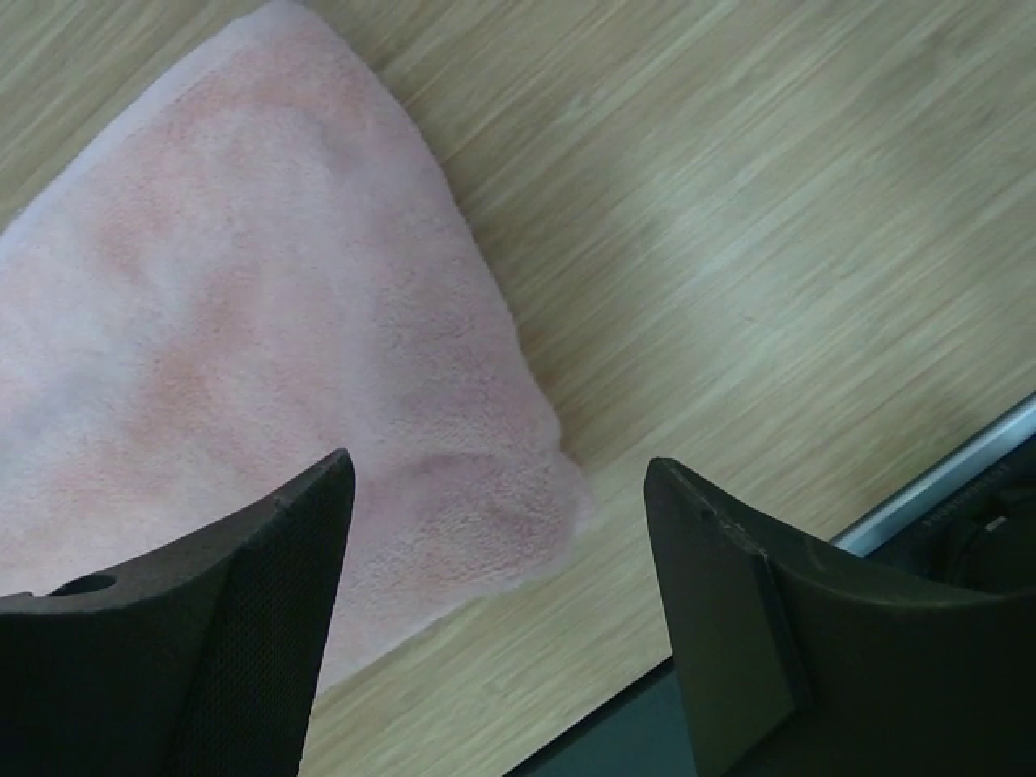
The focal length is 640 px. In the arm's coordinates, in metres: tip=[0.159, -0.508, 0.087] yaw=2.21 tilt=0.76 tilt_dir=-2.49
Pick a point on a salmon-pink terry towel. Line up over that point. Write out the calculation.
Salmon-pink terry towel: at (250, 290)
Spot straight below the gripper: (507, 438)
Gap right in the image ≈ -0.079 m
Gap up in the image ≈ 0.043 m
Image right, in the arm's axes = (cos(yaw), sin(yaw)) = (cos(2.21), sin(2.21)) = (-0.597, 0.803)
Image up, in the arm's axes = (-sin(yaw), cos(yaw)) = (-0.803, -0.597)
Move = gap right × image right + gap up × image up = -0.079 × (-0.597, 0.803) + 0.043 × (-0.803, -0.597) = (0.013, -0.089) m
Goal = tip + move = (0.159, -0.508) + (0.013, -0.089) = (0.172, -0.597) m
Distance to move = √(0.013² + (-0.089)²) = 0.090 m
Lined up before the move (within 0.02 m)? 0.090 ≥ 0.02, so no
